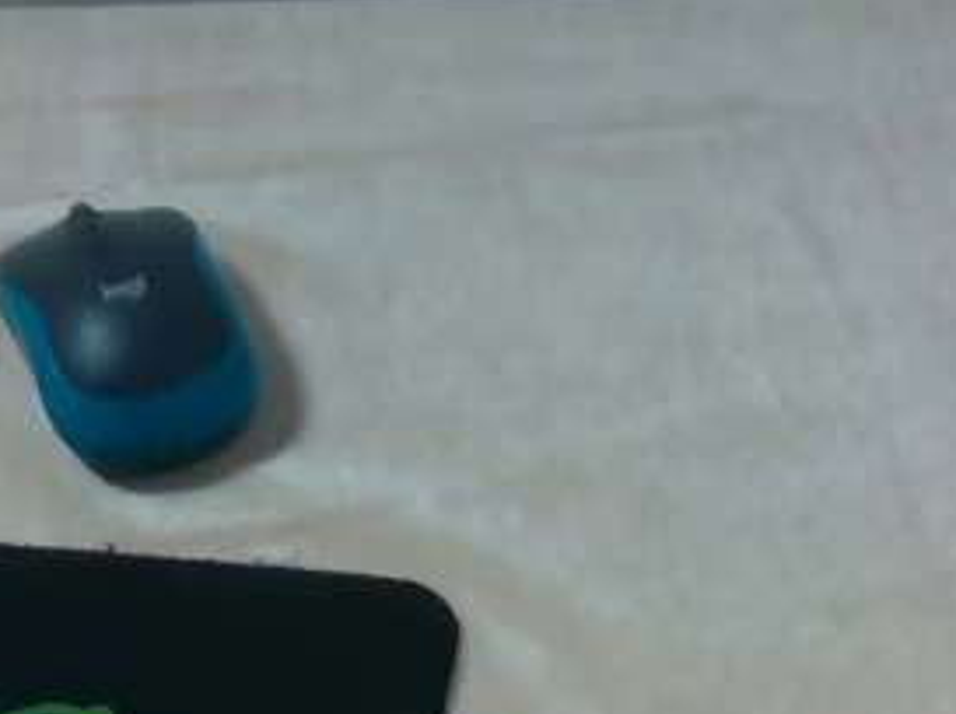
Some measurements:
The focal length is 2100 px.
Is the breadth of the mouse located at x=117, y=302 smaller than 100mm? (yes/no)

yes

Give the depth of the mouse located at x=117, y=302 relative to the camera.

around 51.1cm

